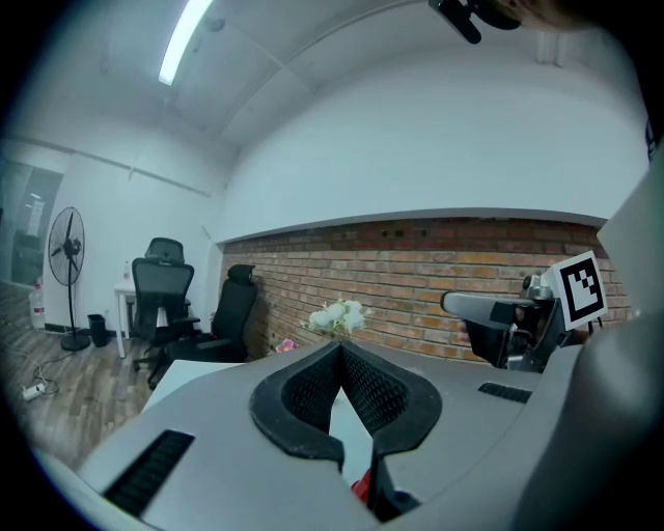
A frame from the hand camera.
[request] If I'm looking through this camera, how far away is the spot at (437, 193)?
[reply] Somewhere near 54.5 centimeters.
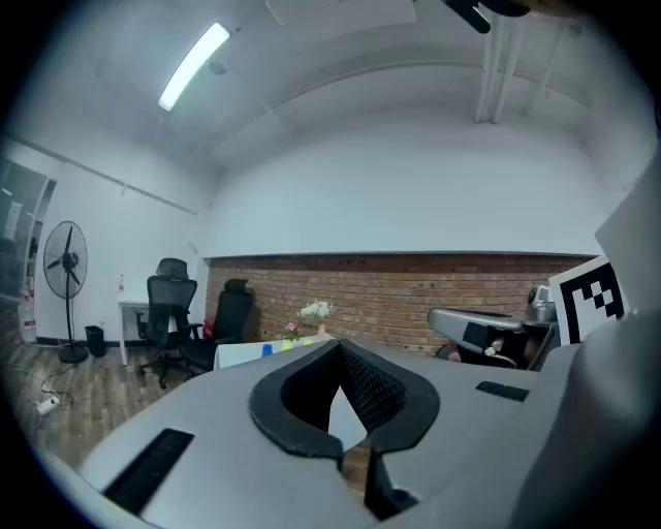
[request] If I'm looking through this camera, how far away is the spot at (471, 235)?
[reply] Somewhere near 87.4 centimeters.
